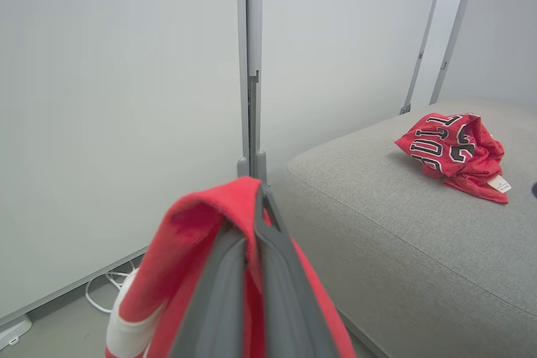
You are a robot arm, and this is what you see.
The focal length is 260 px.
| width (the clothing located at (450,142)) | 11.2 cm |
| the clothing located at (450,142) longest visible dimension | 19.6 cm |
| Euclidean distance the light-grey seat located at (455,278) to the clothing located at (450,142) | 22.5 cm |
